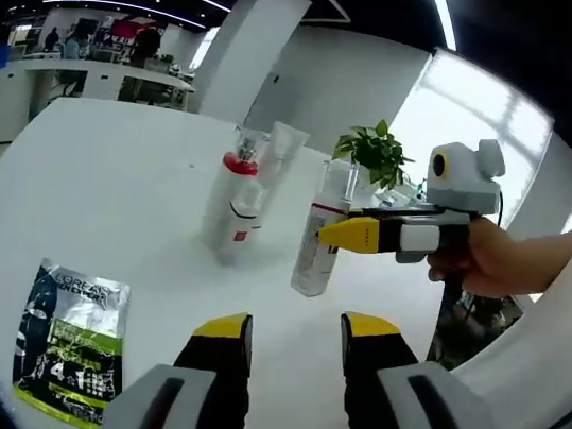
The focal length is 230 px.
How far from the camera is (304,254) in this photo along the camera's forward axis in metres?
0.202

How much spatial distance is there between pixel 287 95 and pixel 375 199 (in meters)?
2.552

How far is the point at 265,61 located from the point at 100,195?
2748mm

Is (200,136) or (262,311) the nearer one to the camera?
(262,311)

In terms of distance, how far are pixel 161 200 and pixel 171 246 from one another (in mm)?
107

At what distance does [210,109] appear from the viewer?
2.362m

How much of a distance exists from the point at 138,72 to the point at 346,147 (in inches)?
92.81

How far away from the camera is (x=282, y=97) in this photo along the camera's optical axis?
3.036 m

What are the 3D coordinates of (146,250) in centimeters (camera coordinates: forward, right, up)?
(23.6, -17.2, -4.4)

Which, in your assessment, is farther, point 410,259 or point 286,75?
point 286,75

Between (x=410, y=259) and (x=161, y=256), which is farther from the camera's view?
(x=161, y=256)

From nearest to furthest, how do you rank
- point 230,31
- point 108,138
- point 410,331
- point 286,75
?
point 410,331 < point 108,138 < point 230,31 < point 286,75

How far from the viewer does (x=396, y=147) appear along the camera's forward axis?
952 millimetres

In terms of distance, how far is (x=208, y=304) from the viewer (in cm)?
22.4

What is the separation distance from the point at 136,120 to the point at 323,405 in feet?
2.654

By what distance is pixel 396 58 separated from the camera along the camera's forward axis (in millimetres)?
2009

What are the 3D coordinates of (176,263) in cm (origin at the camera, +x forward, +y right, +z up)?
(24.7, -13.4, -6.0)

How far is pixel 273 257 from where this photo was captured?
348mm

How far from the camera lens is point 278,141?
0.268 m

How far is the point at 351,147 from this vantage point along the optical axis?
1058 mm

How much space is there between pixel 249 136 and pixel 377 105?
2582 mm

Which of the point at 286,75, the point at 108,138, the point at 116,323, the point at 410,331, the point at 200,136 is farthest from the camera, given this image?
the point at 286,75

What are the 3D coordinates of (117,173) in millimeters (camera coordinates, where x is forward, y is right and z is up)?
(316, -305, 73)
